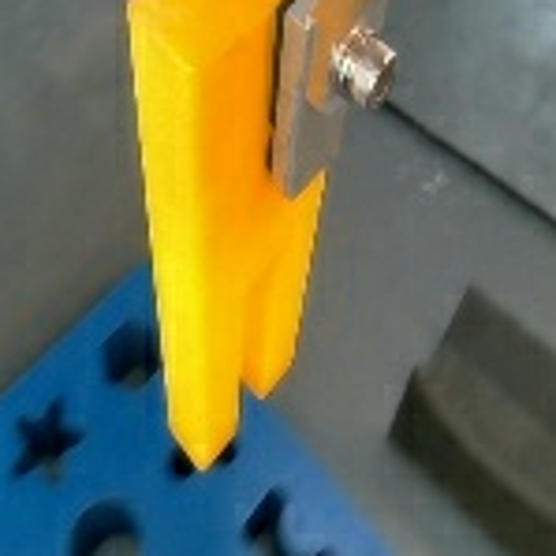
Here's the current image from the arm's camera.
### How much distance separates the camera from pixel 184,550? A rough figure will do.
13 in

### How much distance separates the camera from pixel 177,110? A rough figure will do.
5 in

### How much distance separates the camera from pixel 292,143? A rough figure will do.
5 in

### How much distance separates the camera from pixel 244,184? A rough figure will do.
6 in

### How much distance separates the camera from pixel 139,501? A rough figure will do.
14 in

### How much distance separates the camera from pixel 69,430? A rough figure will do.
15 in

